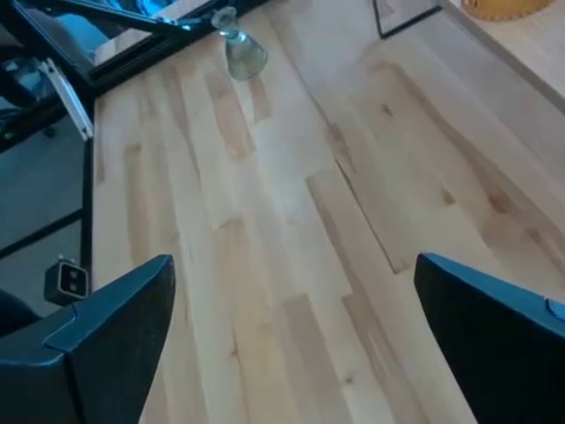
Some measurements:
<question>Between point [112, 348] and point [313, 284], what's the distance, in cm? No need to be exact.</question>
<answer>Straight line: 34 centimeters.</answer>
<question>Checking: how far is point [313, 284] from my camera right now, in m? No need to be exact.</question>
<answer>Roughly 0.40 meters from the viewpoint.</answer>
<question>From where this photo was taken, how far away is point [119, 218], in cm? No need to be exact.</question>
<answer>That's 54 centimeters.</answer>
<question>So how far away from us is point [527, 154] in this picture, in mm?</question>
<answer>The depth is 386 millimeters.</answer>
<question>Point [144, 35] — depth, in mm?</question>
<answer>Depth: 748 millimeters.</answer>
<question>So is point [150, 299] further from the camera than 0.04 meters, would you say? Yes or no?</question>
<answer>yes</answer>
